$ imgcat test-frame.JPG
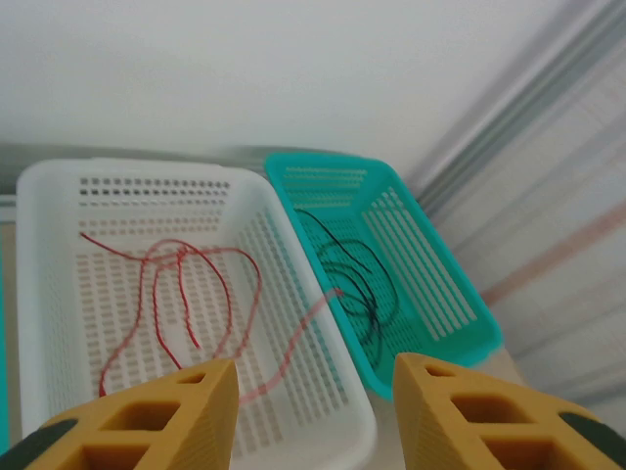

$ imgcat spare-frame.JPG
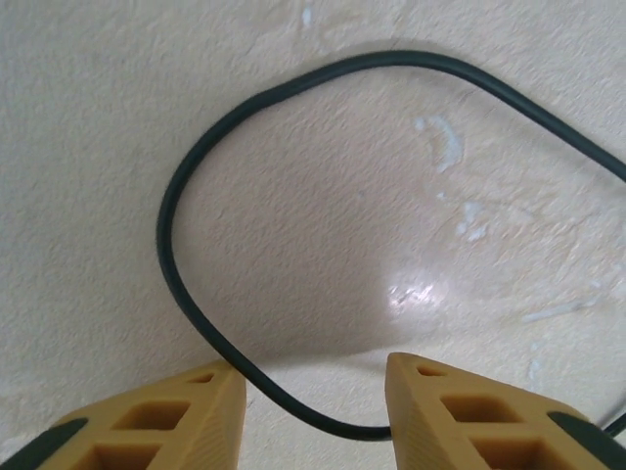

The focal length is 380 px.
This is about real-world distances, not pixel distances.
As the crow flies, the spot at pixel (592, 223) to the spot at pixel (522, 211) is 23 millimeters.
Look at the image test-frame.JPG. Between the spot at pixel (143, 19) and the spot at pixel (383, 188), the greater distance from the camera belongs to the spot at pixel (383, 188).
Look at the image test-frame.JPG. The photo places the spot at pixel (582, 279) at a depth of 646 millimeters.
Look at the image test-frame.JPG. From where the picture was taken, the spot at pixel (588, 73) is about 620 millimeters away.
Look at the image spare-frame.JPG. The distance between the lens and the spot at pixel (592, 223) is 104 millimeters.
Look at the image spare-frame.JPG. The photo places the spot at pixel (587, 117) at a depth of 95 millimeters.
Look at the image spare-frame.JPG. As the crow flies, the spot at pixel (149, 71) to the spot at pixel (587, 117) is 103 millimeters.
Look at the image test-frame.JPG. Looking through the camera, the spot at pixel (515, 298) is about 734 millimeters away.
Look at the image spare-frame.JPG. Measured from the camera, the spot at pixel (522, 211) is 99 millimeters away.
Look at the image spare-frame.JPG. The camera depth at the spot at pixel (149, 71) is 74 millimeters.
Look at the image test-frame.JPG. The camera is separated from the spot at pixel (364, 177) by 662 millimeters.
